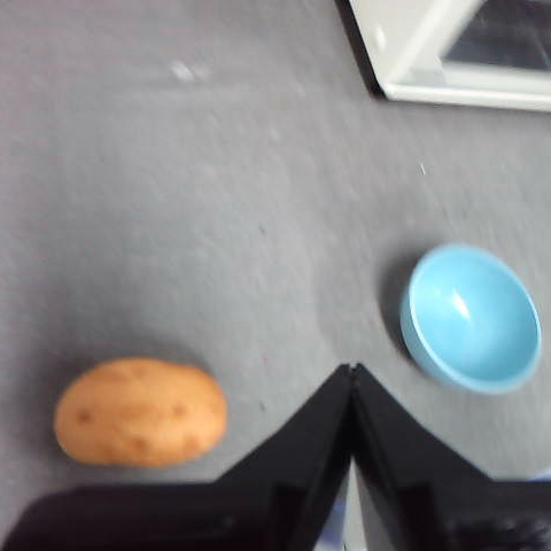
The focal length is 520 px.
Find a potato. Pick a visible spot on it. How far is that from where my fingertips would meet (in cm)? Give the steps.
Where the fingertips would meet: at (354, 401), depth ≈ 12.3 cm
Potato: at (139, 411), depth ≈ 28.6 cm
Ahead = object depth - fingertip depth = 28.6 - 12.3 = 16.3 cm
Right of the fingertips ≈ -11.6 cm
Down from the fingertips ≈ 4.4 cm
Straight-line distance = sqrt(ahead^2 + right^2 + down^2) = sqrt(16.3^2 + (-11.6)^2 + 4.4^2) = 20.5 cm
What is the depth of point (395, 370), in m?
0.42
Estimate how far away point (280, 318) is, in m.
0.41
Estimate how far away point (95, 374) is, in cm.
29.5
